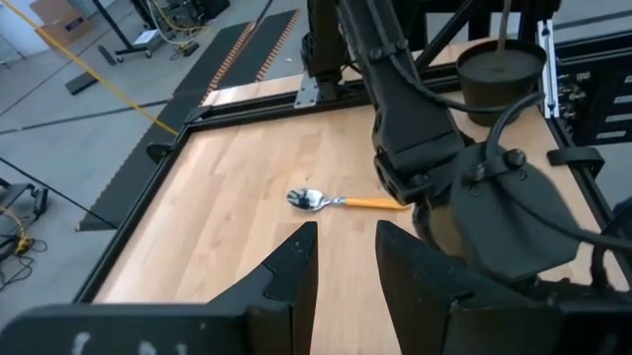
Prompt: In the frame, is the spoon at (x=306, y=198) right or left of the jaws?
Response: left

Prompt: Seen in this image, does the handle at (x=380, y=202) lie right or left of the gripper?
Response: right

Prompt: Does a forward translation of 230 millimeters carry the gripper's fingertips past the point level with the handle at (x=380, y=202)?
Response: no

